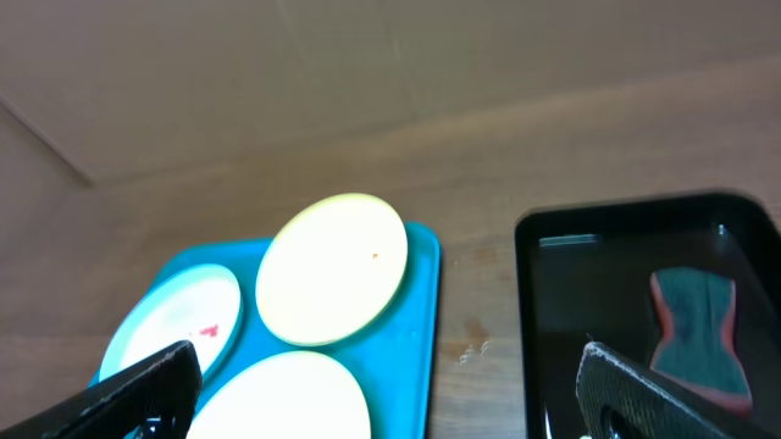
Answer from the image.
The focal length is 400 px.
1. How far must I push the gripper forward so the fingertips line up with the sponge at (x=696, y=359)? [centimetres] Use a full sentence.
Measured along the approach axis, the fingertips are short of the sponge at (x=696, y=359) by 12.8 cm.
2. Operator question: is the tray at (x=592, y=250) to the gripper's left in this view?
no
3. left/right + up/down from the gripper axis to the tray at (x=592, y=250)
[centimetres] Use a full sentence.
To line the gripper up with the tray at (x=592, y=250) in its own frame, it should move 19.1 cm to the right and 11.0 cm down.
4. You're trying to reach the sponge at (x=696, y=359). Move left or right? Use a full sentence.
With respect to the fingers, the sponge at (x=696, y=359) is located on the right.
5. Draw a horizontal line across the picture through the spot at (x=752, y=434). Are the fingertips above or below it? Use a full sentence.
The fingertips appear above the spot at (x=752, y=434) in the picture.
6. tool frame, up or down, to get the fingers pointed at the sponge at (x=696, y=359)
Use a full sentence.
In gripper coordinates, pointing straight at the sponge at (x=696, y=359) requires the gripper to move down.
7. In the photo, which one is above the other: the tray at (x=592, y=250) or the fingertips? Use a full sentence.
In the photo, the tray at (x=592, y=250) is above the fingertips.
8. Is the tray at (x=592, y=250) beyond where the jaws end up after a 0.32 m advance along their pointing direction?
no
